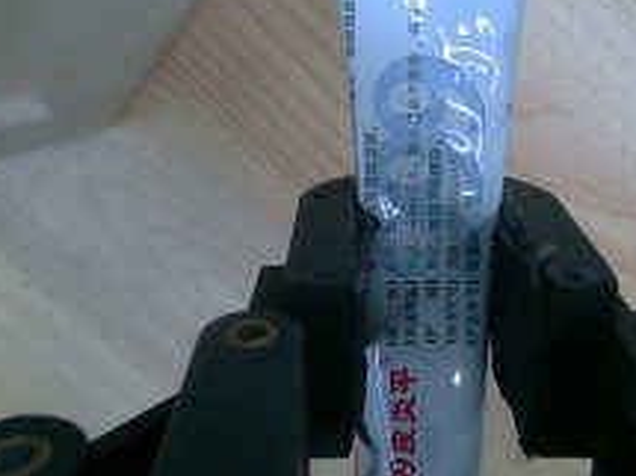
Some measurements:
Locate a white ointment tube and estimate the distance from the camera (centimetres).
(427, 110), 8.1 cm
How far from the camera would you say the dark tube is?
Not in frame.
